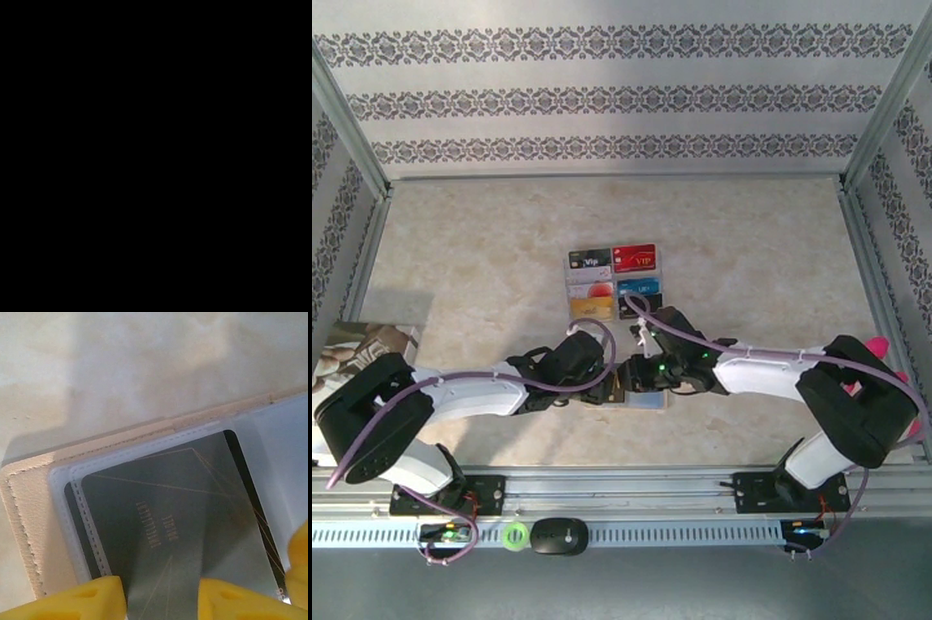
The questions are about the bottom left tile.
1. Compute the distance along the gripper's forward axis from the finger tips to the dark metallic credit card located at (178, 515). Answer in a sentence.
The dark metallic credit card located at (178, 515) is 2.2 cm ahead.
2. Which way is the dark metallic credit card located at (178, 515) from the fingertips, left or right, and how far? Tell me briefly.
0.6 cm right, more or less.
